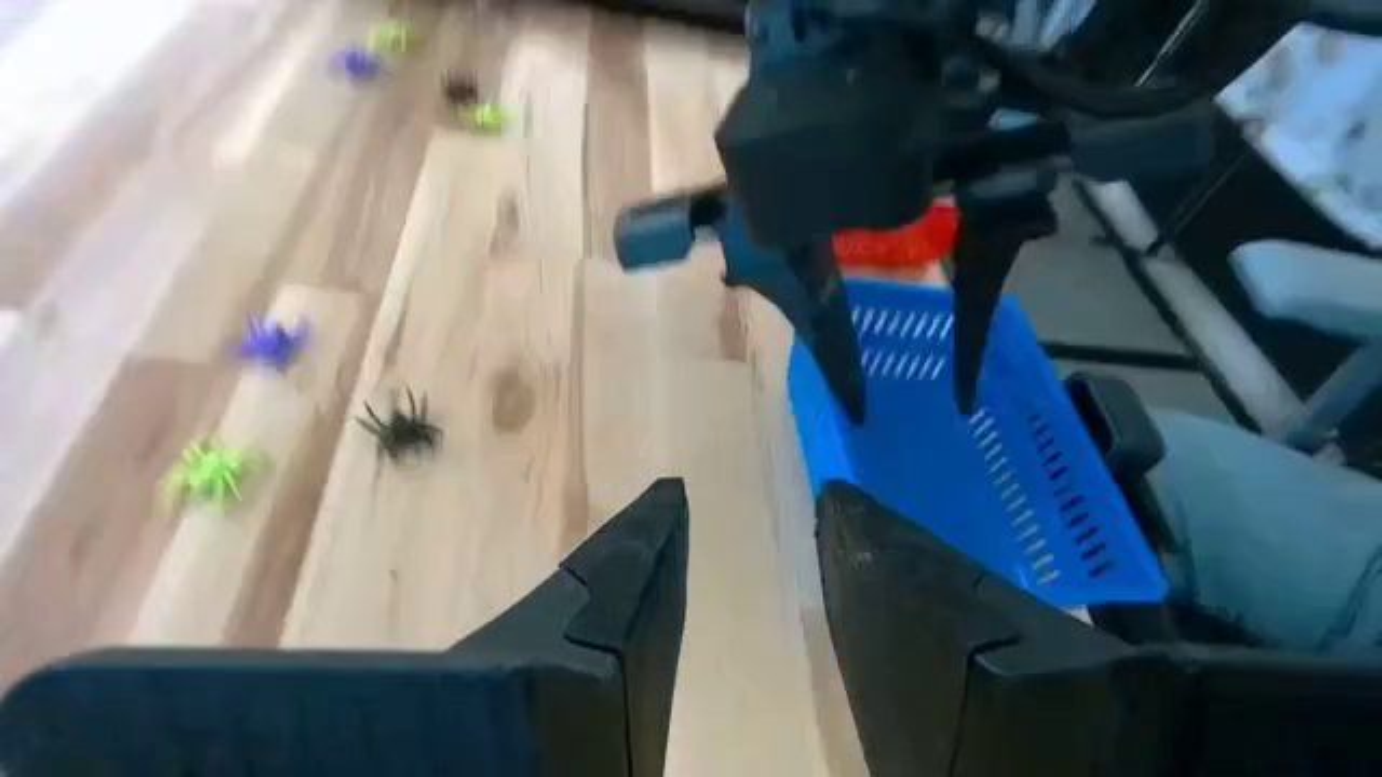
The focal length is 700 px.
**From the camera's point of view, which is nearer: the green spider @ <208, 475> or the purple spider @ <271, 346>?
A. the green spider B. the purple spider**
A. the green spider

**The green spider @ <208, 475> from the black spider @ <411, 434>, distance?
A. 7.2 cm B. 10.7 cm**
A. 7.2 cm

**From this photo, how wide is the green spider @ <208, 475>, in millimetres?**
26 mm

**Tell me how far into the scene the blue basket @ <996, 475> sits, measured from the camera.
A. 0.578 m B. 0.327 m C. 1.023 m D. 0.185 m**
B. 0.327 m

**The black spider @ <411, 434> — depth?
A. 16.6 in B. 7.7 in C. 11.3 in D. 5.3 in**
C. 11.3 in

